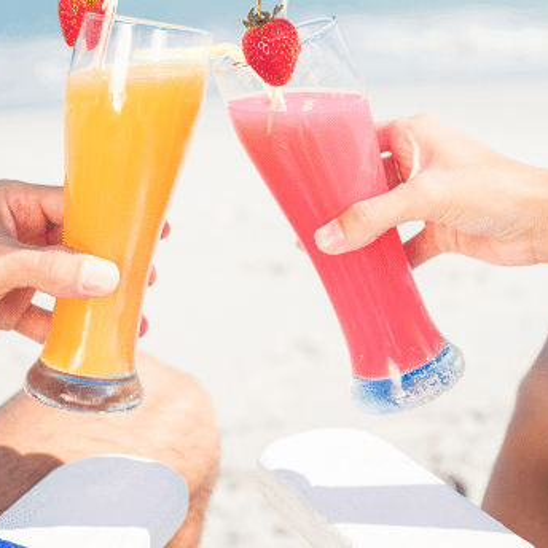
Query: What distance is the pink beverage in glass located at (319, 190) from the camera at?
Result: 0.574 m
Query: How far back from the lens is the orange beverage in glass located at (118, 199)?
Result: 0.555 m
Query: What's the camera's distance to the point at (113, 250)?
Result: 0.567 m
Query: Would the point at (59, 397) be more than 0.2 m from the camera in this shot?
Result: yes
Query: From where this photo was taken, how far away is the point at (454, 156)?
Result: 0.587 m
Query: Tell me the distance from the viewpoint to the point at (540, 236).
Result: 0.590 m
